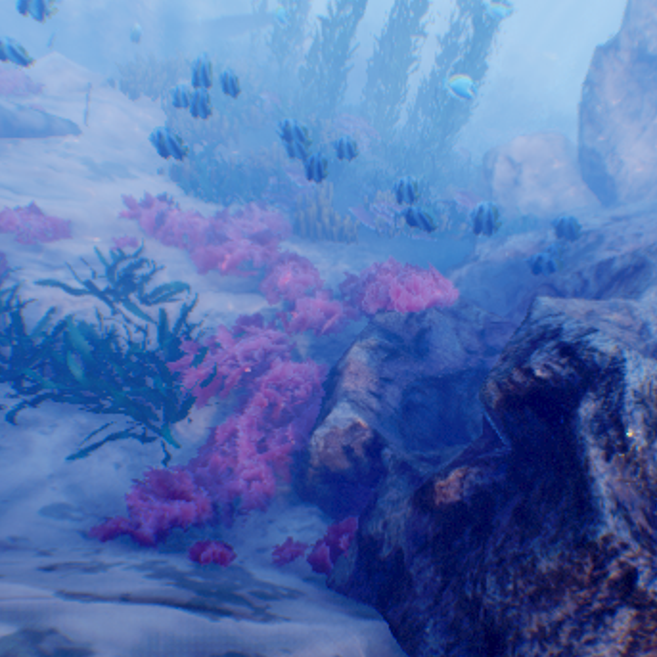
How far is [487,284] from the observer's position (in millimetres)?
11762

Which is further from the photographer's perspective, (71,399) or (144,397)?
(144,397)

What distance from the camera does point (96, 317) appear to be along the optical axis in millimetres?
9720

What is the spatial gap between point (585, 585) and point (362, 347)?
481cm

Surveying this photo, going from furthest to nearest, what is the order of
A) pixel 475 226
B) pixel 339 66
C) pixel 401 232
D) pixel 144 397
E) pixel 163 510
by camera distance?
pixel 339 66, pixel 401 232, pixel 475 226, pixel 144 397, pixel 163 510

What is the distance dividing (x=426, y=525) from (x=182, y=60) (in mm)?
18963

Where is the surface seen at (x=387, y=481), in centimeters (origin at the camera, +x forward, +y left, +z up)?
(598, -62, -155)

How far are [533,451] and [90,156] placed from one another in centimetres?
1329

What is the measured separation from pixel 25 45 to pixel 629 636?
29785mm

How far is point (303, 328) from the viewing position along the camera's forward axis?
31.8ft

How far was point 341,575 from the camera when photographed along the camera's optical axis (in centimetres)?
540

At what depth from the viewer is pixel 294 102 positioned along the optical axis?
62.0 ft

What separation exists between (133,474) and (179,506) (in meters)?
1.58

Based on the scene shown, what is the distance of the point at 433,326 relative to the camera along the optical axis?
824 centimetres

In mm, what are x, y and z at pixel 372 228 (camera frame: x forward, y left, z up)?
(13985, -1081, 2182)

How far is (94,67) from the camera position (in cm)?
2608

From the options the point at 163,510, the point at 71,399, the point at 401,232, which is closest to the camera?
the point at 163,510

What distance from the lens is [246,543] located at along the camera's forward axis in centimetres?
652

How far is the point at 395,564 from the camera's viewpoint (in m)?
4.99

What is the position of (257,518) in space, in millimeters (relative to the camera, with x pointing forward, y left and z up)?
(6953, 767, -2182)

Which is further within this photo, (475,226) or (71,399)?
(475,226)

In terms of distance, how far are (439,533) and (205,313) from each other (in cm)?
592

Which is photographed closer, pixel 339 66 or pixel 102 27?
pixel 339 66
